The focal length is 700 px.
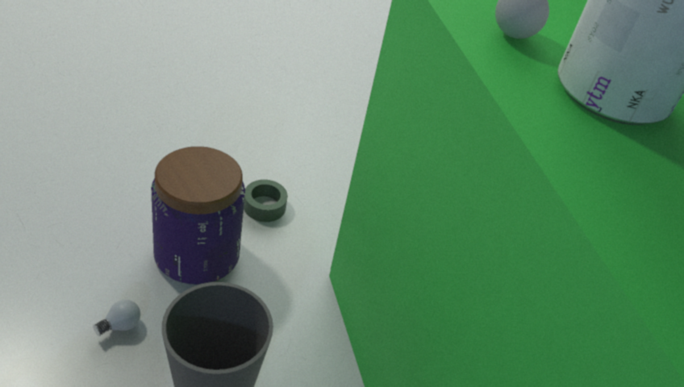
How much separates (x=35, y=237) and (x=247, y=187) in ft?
0.71

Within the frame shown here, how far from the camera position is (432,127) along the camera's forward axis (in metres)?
0.45

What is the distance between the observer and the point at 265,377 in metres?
0.62

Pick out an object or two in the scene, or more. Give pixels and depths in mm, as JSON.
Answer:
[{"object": "bulb", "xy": [119, 318], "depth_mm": 610}, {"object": "jar", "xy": [197, 214], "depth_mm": 611}]

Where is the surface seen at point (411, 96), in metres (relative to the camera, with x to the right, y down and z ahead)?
(0.048, -0.067, 0.479)

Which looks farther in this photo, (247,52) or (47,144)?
(247,52)

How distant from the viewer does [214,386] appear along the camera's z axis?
0.50 m

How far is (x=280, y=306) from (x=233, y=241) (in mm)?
79

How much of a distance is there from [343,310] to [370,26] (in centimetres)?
56.0

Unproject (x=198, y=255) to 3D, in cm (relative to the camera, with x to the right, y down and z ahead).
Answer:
(-13.1, 5.7, 64.1)

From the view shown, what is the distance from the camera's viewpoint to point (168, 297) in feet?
2.17

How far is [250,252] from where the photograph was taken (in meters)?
0.72

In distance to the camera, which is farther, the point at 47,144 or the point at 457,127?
the point at 47,144

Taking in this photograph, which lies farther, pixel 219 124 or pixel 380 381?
pixel 219 124

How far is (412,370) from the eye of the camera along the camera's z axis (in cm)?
51.3

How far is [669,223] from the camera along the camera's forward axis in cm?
32.2

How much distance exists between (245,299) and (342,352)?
0.14 meters

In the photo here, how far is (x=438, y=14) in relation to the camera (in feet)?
1.42
